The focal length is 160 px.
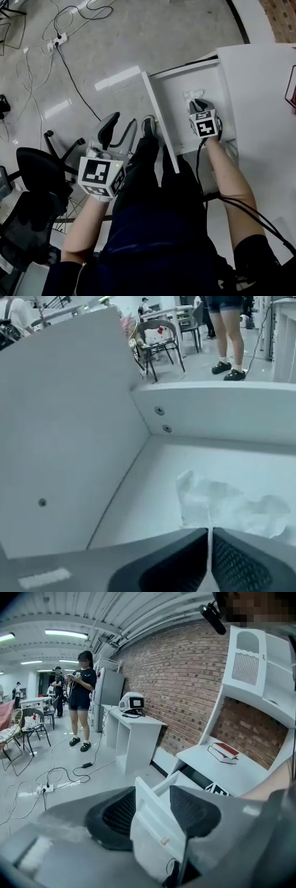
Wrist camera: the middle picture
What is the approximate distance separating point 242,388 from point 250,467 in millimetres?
91

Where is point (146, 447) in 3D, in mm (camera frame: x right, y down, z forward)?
(-2, 6, 238)

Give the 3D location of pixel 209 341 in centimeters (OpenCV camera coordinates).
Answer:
(107.3, -212.3, 271.2)

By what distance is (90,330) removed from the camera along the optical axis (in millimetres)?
150

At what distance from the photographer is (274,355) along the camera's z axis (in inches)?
38.87

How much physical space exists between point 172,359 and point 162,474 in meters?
2.612

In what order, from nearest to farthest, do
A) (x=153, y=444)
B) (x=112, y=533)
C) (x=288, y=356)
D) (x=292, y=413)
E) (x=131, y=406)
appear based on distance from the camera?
(x=292, y=413) < (x=112, y=533) < (x=131, y=406) < (x=153, y=444) < (x=288, y=356)

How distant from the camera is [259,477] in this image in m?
0.138

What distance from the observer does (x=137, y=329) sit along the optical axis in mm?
1696

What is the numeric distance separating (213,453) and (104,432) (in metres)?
0.132

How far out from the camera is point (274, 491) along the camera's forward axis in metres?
0.120

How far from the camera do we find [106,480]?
0.638ft

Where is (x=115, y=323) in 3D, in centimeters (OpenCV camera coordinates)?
(-4.8, -13.9, 17.1)

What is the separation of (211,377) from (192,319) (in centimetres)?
140.8

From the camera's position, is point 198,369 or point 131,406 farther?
point 198,369

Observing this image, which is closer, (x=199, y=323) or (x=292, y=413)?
(x=292, y=413)

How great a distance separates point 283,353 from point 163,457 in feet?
4.894

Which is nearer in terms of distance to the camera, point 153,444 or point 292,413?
point 292,413

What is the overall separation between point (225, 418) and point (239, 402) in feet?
0.089

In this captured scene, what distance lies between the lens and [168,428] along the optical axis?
0.225m

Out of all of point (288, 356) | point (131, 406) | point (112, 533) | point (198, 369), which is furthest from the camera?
point (198, 369)

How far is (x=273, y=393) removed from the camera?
0.371 ft

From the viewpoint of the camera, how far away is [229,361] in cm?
170.1
